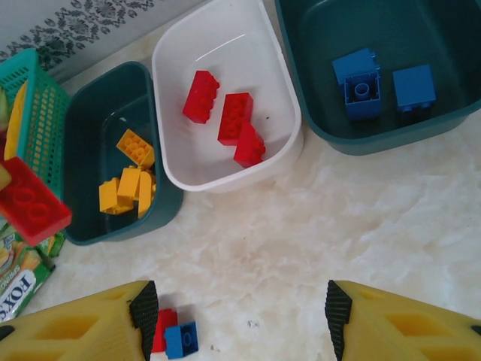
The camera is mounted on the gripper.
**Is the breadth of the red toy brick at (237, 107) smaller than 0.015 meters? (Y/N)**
N

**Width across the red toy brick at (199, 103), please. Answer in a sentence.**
The span of the red toy brick at (199, 103) from edge to edge is 0.034 meters.

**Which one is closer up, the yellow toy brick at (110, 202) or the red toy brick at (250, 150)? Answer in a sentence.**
Out of the yellow toy brick at (110, 202) and the red toy brick at (250, 150), closest to the camera is the red toy brick.

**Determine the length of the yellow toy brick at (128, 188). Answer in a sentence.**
Based on the photo, the length of the yellow toy brick at (128, 188) is estimated at 0.045 meters.

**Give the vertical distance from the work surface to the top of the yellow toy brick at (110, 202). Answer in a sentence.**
The top of the yellow toy brick at (110, 202) is 0.035 meters above the work surface.

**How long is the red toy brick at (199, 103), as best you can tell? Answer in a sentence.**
The real-world length of the red toy brick at (199, 103) comes to approximately 0.067 meters.

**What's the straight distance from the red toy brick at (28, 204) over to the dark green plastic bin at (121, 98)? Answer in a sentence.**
The distance from the red toy brick at (28, 204) to the dark green plastic bin at (121, 98) is 0.298 meters.

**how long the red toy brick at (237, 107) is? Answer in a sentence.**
Physically, the red toy brick at (237, 107) is about 0.067 meters in length.

